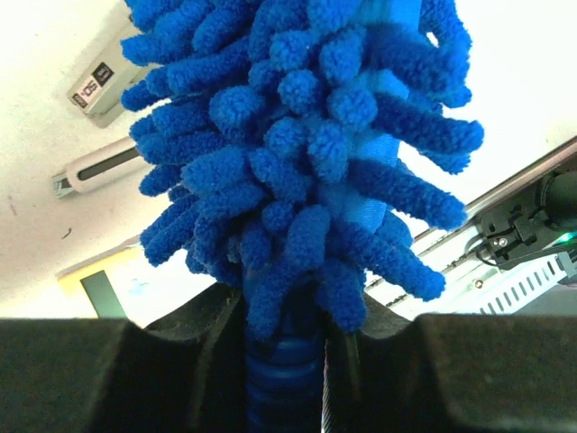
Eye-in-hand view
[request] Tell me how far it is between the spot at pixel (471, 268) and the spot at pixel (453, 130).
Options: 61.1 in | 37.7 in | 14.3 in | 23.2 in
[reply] 14.3 in
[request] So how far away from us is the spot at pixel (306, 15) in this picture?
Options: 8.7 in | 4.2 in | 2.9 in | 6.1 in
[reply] 2.9 in
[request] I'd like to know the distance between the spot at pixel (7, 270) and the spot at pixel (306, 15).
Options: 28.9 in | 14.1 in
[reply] 14.1 in
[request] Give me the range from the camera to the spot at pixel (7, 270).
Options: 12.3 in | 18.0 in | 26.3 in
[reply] 12.3 in
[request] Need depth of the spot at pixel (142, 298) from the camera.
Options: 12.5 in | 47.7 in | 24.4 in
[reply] 12.5 in
